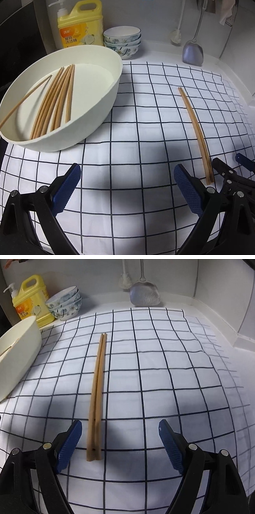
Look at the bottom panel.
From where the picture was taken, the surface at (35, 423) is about 14.4 cm away.
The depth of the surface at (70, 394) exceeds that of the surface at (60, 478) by 6.8 cm.
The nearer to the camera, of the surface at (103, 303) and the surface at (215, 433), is the surface at (215, 433).
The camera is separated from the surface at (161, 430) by 10.6 cm.
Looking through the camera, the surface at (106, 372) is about 18.8 cm away.
